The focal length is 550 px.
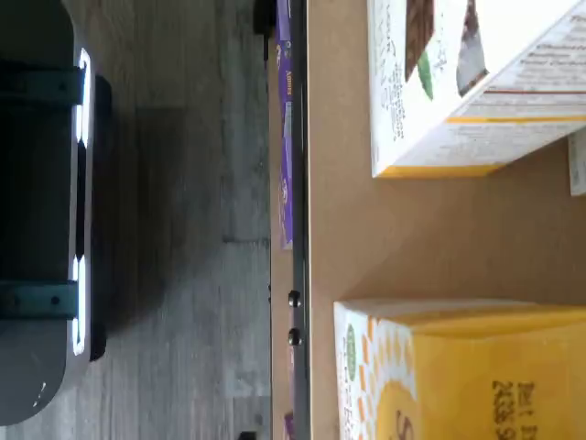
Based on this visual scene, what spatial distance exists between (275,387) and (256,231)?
0.268 meters

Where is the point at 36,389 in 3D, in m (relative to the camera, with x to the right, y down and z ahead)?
(-0.290, 0.174, 0.609)

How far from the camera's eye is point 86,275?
2.240ft

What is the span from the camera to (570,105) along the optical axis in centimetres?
15.3

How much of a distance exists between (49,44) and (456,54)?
2.042 feet

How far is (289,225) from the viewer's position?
2.389 ft

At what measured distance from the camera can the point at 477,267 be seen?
258mm

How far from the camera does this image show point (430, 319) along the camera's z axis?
132 millimetres

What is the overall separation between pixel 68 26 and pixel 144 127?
33.9 centimetres

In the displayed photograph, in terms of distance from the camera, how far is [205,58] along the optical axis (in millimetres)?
1003

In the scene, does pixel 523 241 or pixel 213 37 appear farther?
pixel 213 37

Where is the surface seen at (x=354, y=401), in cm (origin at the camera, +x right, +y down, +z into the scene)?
(1.8, 5.7, 18.6)

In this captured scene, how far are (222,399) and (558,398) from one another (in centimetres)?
88.4

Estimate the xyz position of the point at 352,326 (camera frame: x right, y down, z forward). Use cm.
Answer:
(1.8, 3.3, 19.1)

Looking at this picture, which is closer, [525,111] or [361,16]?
[525,111]

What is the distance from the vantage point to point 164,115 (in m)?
0.987

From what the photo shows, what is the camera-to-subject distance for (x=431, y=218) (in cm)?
25.8

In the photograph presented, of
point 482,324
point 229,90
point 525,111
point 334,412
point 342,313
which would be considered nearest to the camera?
point 482,324

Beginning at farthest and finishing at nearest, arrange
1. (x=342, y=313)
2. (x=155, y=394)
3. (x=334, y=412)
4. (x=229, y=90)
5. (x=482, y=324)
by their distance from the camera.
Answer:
(x=229, y=90) > (x=155, y=394) > (x=334, y=412) > (x=342, y=313) > (x=482, y=324)

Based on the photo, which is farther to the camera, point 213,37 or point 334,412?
point 213,37

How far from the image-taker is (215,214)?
3.203 feet

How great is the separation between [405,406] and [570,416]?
0.034 metres

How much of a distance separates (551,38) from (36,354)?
63.3 cm
